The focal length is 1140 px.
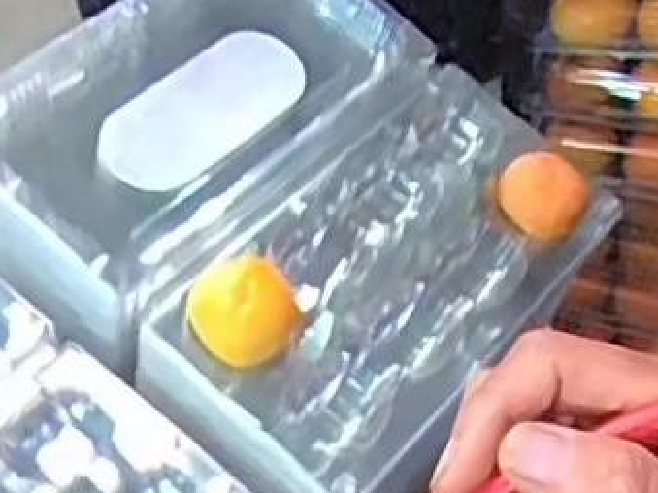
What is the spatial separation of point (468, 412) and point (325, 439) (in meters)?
0.318

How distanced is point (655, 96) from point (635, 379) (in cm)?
57.6

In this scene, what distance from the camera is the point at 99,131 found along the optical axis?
2.143ft

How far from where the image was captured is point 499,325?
608 mm

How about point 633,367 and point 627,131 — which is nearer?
point 633,367

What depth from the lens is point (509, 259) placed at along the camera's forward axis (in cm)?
64.1

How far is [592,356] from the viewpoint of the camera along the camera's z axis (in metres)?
0.276

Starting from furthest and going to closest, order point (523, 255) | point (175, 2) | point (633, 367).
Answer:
point (175, 2), point (523, 255), point (633, 367)

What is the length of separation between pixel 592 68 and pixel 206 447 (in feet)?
1.329

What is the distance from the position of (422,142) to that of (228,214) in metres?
0.122

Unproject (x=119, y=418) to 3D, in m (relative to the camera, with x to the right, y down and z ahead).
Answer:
(-0.108, 0.089, 0.606)

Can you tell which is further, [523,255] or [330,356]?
[523,255]

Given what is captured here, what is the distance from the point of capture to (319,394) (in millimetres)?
596

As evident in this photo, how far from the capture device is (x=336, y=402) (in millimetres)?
593

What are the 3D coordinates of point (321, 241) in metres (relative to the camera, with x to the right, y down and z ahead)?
(-0.004, -0.003, 0.632)

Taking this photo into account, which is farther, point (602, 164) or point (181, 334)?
point (602, 164)

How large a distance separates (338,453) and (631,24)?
0.390 m

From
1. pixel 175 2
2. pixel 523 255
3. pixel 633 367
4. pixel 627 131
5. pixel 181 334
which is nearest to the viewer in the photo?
pixel 633 367

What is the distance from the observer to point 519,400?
0.890 feet

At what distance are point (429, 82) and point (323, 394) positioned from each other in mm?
205

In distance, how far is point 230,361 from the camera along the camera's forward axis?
566 millimetres

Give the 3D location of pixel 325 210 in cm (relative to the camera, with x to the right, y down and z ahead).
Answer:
(-0.2, -2.0, 62.8)

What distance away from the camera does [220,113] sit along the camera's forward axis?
26.48 inches
